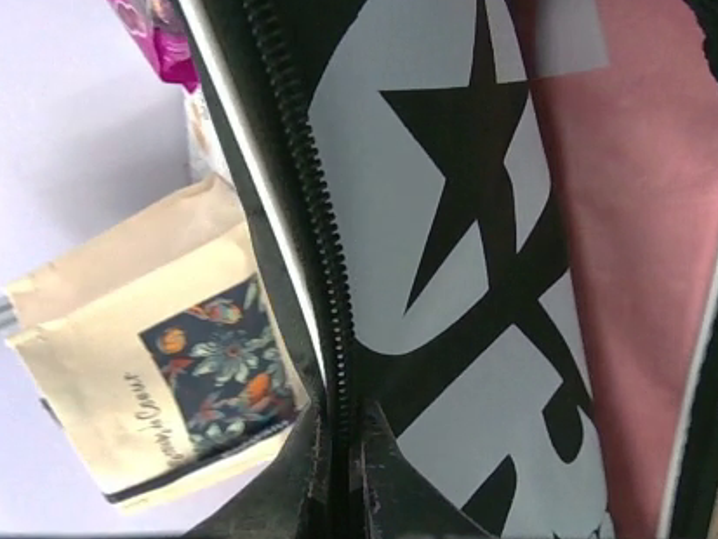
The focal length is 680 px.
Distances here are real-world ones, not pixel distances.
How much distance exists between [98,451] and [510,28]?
60.0 centimetres

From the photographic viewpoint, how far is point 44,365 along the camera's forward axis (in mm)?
614

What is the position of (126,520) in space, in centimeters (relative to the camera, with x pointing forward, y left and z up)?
(85.0, 30.2, -32.5)

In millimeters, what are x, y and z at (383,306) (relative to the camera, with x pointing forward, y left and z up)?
(153, -5, -8)

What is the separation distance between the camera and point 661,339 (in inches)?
8.73

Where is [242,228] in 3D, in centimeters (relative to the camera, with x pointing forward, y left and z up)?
(67.5, 11.5, 4.0)

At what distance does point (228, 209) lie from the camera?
2.308 ft

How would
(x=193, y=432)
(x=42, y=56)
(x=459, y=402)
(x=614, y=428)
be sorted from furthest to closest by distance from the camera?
(x=193, y=432) → (x=42, y=56) → (x=614, y=428) → (x=459, y=402)

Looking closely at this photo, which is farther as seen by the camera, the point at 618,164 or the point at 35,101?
the point at 35,101

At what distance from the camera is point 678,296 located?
8.24 inches

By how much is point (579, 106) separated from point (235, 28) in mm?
137

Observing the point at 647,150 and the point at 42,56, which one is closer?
the point at 647,150

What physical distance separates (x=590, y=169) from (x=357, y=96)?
10.2 centimetres

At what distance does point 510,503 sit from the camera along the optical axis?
0.209 metres

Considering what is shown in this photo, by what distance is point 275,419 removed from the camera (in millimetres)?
794

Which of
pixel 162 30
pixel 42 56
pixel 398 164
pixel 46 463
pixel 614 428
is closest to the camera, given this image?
pixel 398 164

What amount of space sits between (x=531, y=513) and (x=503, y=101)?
0.130m

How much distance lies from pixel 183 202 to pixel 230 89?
670mm

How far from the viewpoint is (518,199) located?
202 mm

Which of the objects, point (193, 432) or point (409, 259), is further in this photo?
point (193, 432)

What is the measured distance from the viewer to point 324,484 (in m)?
0.094

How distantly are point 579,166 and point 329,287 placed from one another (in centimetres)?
12.7

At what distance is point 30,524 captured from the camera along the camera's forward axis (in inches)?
32.71
